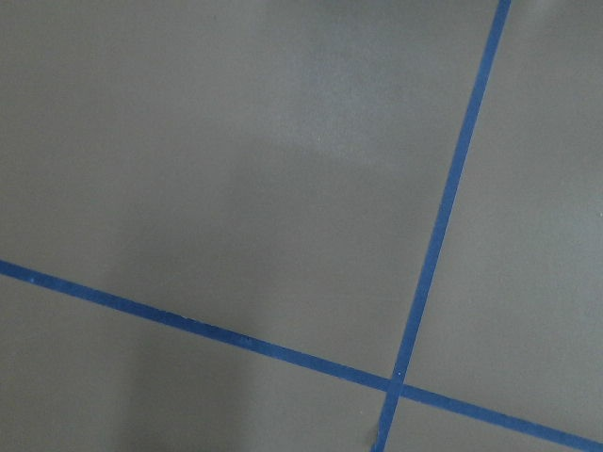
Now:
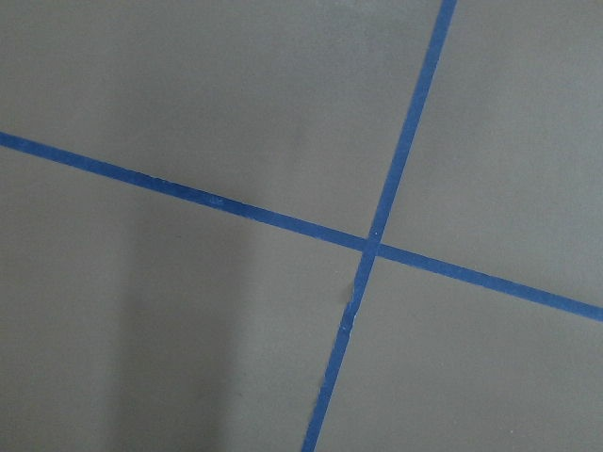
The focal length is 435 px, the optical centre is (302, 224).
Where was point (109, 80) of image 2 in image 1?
[149, 224]
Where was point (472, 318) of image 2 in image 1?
out of view
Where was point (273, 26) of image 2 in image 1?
[304, 181]
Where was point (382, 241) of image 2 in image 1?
[405, 382]
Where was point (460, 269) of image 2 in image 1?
[480, 410]
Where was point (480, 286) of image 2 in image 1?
[501, 427]
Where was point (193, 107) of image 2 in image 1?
[227, 251]
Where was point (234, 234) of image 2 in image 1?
[261, 373]
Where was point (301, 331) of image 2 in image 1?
out of view
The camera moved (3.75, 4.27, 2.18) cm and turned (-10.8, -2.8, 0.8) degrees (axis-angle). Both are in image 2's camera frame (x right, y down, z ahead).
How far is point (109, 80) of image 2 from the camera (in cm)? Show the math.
Same point in image 1: (149, 224)
Lens distortion: small
Corrected for the turn = (149, 224) rotated by (10.8, 2.8, -0.8) degrees = (170, 144)
Parallax in y = 144 - 80 = 64 px
Pixels from centre = 144 - 224 = -80 px
Depth = (focal length × move down - pixels from centre × move ahead) / parallax = (435 × 4.27 - (-80) × 2.18) / 64 = (1857.45 - (-174.4)) / 64 = 2031.85 / 64 = 31.7 cm
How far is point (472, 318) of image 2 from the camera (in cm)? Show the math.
Same point in image 1: out of view, so can't triangulate
Depth ≈ 33.1 cm
